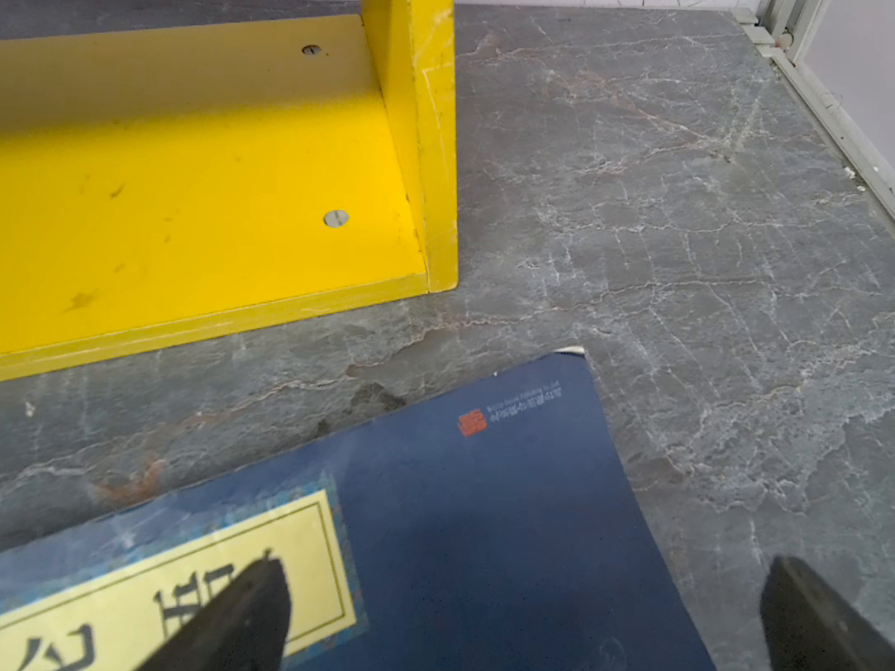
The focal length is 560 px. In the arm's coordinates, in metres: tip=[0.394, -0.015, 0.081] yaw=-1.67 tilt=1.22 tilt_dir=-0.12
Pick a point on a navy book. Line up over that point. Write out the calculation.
Navy book: at (478, 511)
Where the gripper would land: (505, 666)
Offset right in the image ≈ -0.008 m
Offset up in the image ≈ 0.032 m
Image right, in the arm's axes = (cos(yaw), sin(yaw)) = (cos(-1.67), sin(-1.67)) = (-0.099, -0.995)
Image up, in the arm's axes = (-sin(yaw), cos(yaw)) = (0.995, -0.099)
Move = offset right × image right + offset up × image up = -0.008 × (-0.099, -0.995) + 0.032 × (0.995, -0.099) = (0.033, 0.005) m
Goal = tip + move = (0.394, -0.015) + (0.033, 0.005) = (0.427, -0.010) m
Distance to move = √(0.033² + 0.005²) = 0.033 m
Lined up already (within 0.02 m)? 0.033 ≥ 0.02, so no
